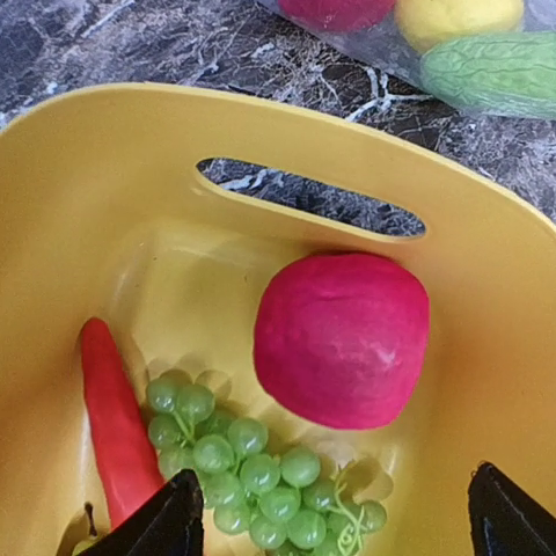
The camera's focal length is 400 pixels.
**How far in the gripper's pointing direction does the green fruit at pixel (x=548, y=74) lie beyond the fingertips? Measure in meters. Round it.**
0.10 m.

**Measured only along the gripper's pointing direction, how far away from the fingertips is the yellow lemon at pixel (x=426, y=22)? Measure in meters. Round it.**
0.16 m.

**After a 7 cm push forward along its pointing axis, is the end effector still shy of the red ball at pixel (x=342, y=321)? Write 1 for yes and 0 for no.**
0

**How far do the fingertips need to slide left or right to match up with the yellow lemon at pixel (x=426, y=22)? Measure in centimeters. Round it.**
Right by 5 cm.

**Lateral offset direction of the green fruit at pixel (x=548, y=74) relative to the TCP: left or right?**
Right.

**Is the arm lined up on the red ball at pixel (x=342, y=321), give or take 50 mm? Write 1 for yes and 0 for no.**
1

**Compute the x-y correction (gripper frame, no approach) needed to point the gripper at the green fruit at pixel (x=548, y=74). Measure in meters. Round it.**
Right by 0.09 m; up by 0.11 m.

